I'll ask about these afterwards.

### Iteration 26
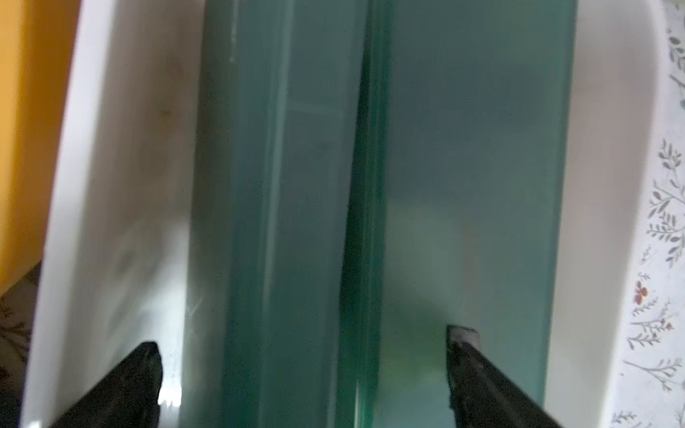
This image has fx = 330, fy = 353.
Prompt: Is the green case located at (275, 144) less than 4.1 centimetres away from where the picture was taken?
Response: no


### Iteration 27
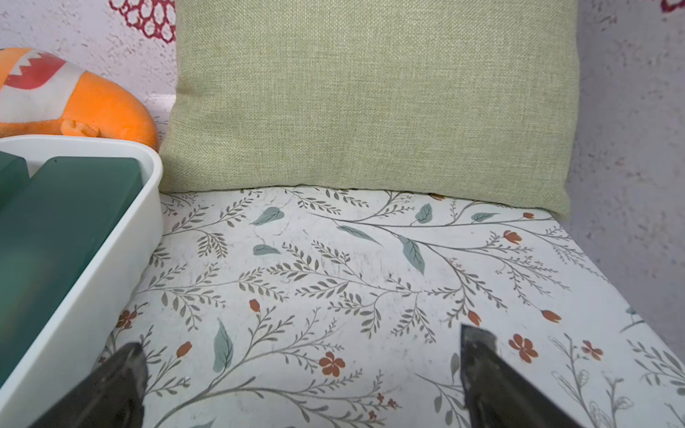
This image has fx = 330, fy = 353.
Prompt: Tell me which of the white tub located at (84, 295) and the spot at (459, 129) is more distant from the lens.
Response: the spot at (459, 129)

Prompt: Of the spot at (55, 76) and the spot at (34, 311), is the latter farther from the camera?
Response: no

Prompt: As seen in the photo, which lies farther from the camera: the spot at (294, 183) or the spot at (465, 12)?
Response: the spot at (294, 183)

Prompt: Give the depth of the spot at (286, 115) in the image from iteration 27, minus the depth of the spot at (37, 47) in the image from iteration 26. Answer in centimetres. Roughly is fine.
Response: 21 centimetres

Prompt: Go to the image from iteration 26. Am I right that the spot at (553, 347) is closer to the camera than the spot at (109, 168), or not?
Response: no

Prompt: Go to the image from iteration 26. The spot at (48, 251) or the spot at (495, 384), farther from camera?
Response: the spot at (495, 384)

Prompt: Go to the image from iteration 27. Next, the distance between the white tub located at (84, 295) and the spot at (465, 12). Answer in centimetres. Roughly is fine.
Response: 31 centimetres

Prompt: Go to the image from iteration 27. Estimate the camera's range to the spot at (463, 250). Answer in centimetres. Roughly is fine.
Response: 30 centimetres

